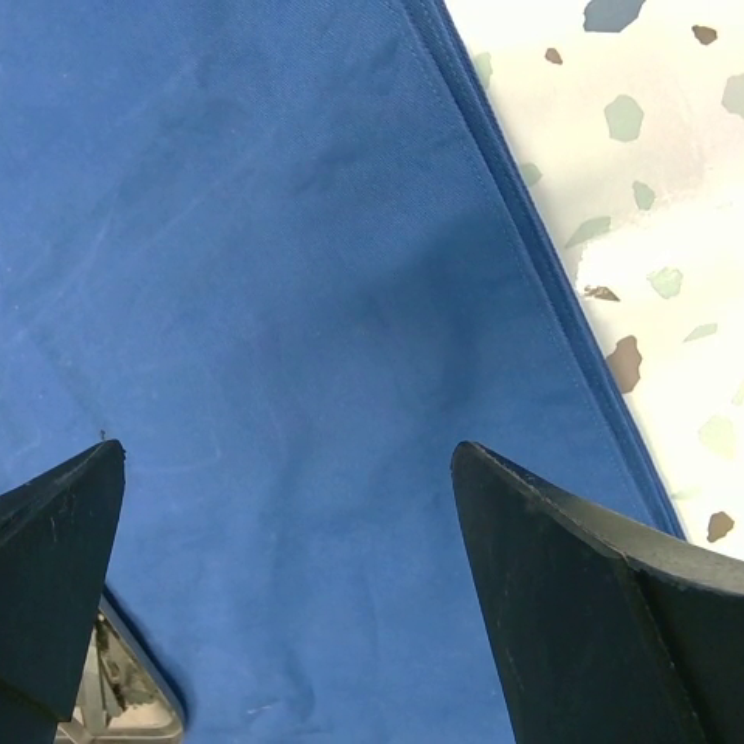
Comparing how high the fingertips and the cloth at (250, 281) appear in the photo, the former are lower.
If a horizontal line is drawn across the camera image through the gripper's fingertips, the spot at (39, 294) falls above it.
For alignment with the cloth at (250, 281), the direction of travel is left.
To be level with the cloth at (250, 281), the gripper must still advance 8.3 centimetres.
